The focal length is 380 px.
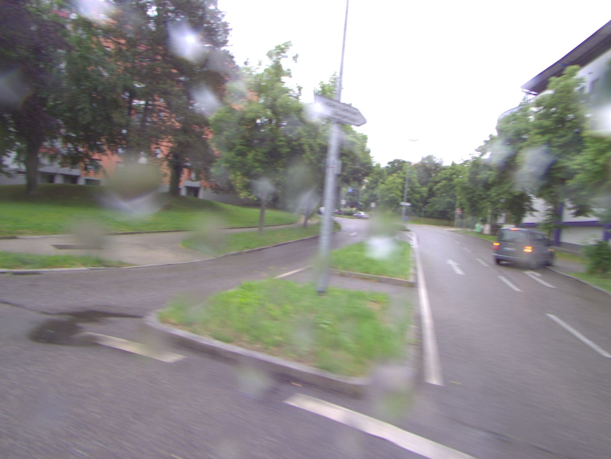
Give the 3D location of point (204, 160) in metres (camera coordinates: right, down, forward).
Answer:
(-8.46, -5.59, 32.40)

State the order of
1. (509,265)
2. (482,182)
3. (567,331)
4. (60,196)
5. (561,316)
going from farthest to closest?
(482,182) → (60,196) → (509,265) → (561,316) → (567,331)

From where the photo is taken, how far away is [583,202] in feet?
77.4

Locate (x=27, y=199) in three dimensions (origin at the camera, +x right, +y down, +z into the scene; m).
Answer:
(-18.91, -1.96, 26.88)

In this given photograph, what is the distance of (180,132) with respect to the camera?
94.5 feet

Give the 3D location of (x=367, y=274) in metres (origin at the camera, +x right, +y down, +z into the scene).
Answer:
(1.85, 1.27, 10.96)

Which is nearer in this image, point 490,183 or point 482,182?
point 490,183

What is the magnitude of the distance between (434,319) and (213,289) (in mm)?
4504

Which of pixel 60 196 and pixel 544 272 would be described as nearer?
pixel 544 272

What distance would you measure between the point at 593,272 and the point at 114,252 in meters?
18.5

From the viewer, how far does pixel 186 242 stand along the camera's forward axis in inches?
612

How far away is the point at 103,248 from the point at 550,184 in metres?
26.2

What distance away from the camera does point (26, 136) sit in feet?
81.5

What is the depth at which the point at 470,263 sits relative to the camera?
17329 mm

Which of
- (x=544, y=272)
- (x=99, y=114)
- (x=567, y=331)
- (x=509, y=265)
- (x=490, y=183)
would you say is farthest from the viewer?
(x=490, y=183)

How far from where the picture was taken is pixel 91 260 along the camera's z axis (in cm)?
1042

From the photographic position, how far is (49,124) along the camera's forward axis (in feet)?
69.5

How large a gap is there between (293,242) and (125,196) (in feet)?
49.9

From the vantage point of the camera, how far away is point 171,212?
28386 millimetres

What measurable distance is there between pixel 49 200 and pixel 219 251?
1950cm

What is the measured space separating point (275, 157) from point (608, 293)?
48.9ft

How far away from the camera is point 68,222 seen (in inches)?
636

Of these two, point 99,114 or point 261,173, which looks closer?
point 261,173
